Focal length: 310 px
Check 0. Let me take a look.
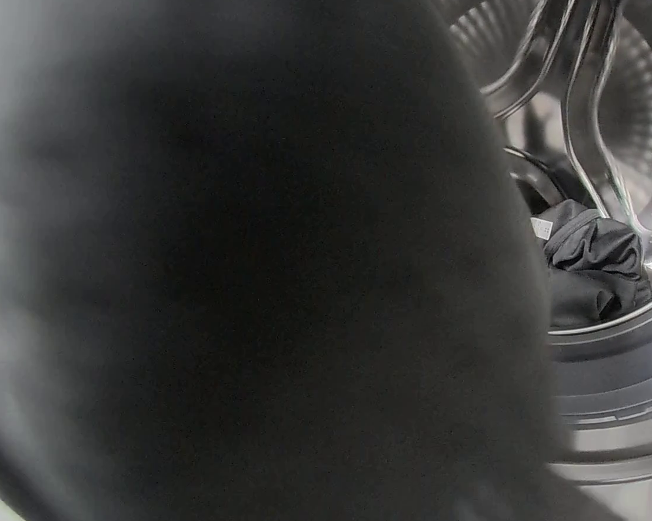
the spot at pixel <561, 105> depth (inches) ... 10.8
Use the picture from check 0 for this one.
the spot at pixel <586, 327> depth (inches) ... 7.6
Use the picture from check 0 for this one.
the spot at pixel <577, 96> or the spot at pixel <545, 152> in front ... spot at pixel <577, 96>
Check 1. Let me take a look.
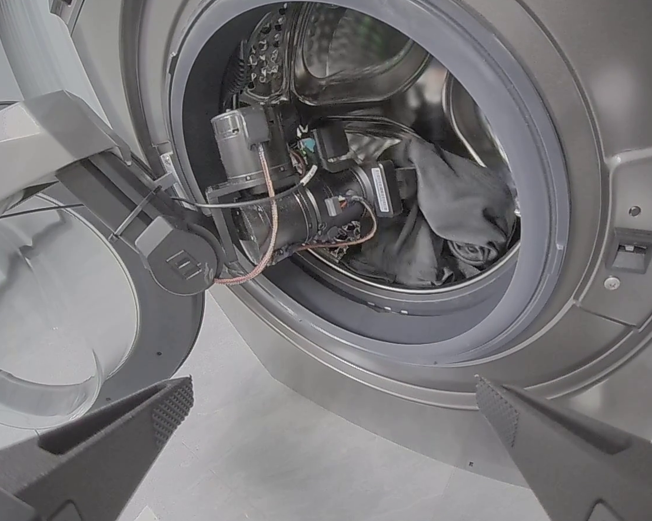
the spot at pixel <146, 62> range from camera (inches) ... 8.3
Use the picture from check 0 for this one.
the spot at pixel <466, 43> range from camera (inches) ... 12.7
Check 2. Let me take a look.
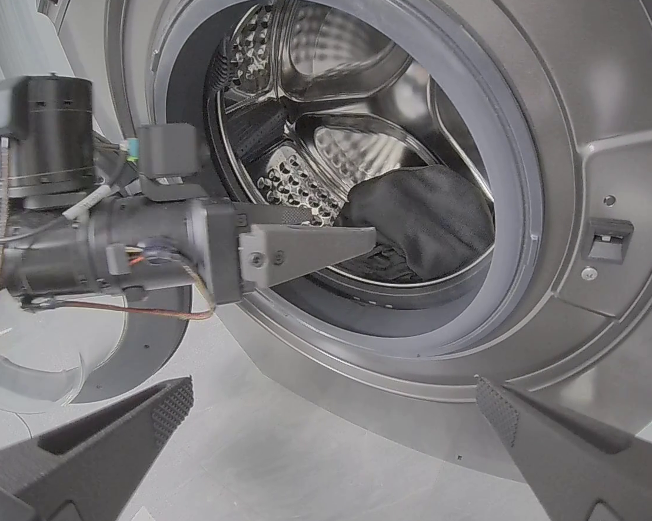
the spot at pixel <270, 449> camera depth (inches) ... 21.3
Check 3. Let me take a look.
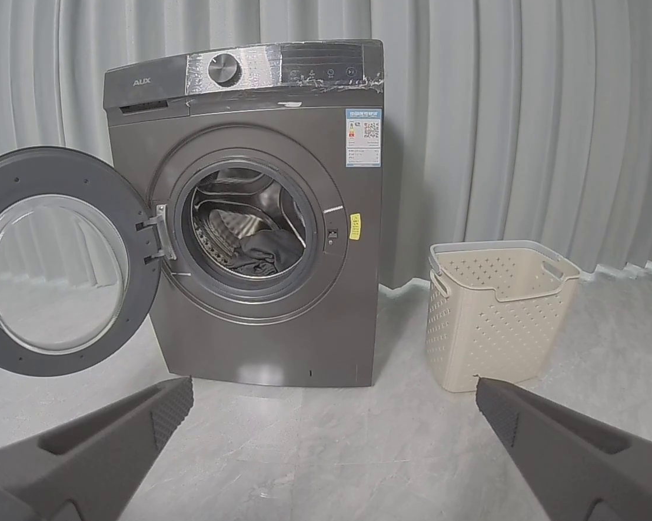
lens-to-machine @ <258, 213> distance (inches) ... 35.8
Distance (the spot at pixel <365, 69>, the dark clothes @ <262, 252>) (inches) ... 19.5
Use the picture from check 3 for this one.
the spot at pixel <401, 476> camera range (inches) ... 23.2
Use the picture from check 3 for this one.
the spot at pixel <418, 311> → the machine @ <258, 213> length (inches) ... 27.7
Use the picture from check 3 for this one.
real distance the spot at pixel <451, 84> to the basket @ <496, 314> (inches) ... 32.4
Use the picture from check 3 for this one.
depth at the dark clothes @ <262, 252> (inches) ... 30.5
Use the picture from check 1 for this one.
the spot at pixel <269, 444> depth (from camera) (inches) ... 22.0
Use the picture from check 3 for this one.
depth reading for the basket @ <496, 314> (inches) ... 26.1
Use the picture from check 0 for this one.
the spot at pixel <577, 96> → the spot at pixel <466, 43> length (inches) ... 6.3
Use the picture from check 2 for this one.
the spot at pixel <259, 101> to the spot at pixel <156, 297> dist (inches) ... 14.0
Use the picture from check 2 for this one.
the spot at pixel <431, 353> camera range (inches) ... 10.0
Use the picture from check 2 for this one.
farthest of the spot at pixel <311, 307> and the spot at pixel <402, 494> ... spot at pixel <402, 494>
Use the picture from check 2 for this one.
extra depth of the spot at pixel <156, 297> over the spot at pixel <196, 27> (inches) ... 7.9
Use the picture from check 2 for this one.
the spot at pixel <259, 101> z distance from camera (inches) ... 18.6
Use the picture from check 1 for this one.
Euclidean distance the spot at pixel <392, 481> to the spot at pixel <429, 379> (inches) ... 11.8
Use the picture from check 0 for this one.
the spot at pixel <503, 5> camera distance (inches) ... 10.7
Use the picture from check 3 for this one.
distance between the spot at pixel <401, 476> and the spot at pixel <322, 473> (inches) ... 6.7
